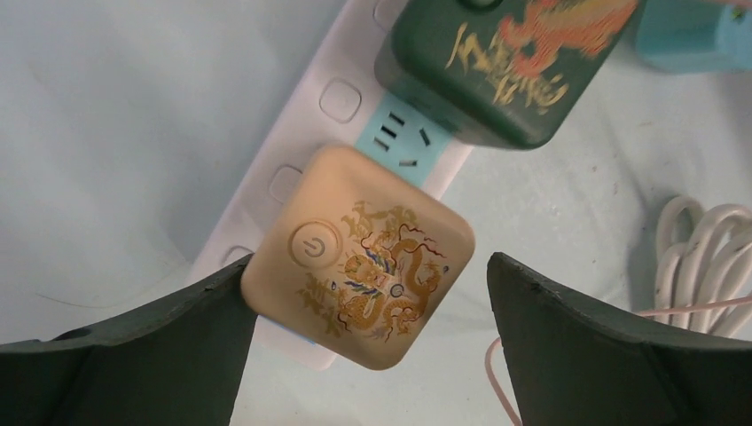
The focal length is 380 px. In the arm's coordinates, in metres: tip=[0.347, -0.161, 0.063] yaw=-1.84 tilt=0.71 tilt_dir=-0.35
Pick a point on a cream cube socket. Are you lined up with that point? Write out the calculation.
Cream cube socket: pixel (364, 253)
Where the gripper would land, going straight down: (374, 262)
Error right in the picture ≈ -0.006 m
Error up in the picture ≈ 0.013 m
Picture right, in the arm's axes = (cos(yaw), sin(yaw)) = (cos(-1.84), sin(-1.84)) = (-0.266, -0.964)
Picture up, in the arm's axes = (-sin(yaw), cos(yaw)) = (0.964, -0.266)
Move = error right * picture right + error up * picture up = -0.006 * (-0.266, -0.964) + 0.013 * (0.964, -0.266) = (0.014, 0.002) m
Target = tip + move = (0.347, -0.161) + (0.014, 0.002) = (0.361, -0.159) m
Length of the move = sqrt(0.014^2 + 0.002^2) = 0.014 m
Lined up (within 0.02 m)? 0.014 < 0.02, so yes
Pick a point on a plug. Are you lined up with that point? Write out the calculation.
Plug: pixel (403, 139)
Where the gripper would land, going straight down: (374, 262)
Error right in the picture ≈ 0.015 m
Error up in the picture ≈ 0.048 m
Picture right, in the arm's axes = (cos(yaw), sin(yaw)) = (cos(-1.84), sin(-1.84)) = (-0.266, -0.964)
Picture up, in the arm's axes = (-sin(yaw), cos(yaw)) = (0.964, -0.266)
Move = error right * picture right + error up * picture up = 0.015 * (-0.266, -0.964) + 0.048 * (0.964, -0.266) = (0.042, -0.027) m
Target = tip + move = (0.347, -0.161) + (0.042, -0.027) = (0.389, -0.188) m
Length of the move = sqrt(0.042^2 + (-0.027)^2) = 0.050 m
Lined up (within 0.02 m)? 0.050 >= 0.02, so no
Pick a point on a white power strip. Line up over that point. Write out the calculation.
White power strip: pixel (335, 99)
Where the gripper would land, going straight down: (374, 262)
Error right in the picture ≈ -0.015 m
Error up in the picture ≈ 0.064 m
Picture right, in the arm's axes = (cos(yaw), sin(yaw)) = (cos(-1.84), sin(-1.84)) = (-0.266, -0.964)
Picture up, in the arm's axes = (-sin(yaw), cos(yaw)) = (0.964, -0.266)
Move = error right * picture right + error up * picture up = -0.015 * (-0.266, -0.964) + 0.064 * (0.964, -0.266) = (0.066, -0.003) m
Target = tip + move = (0.347, -0.161) + (0.066, -0.003) = (0.413, -0.164) m
Length of the move = sqrt(0.066^2 + (-0.003)^2) = 0.066 m
Lined up to begin with (within 0.02 m)? 0.066 >= 0.02, so no
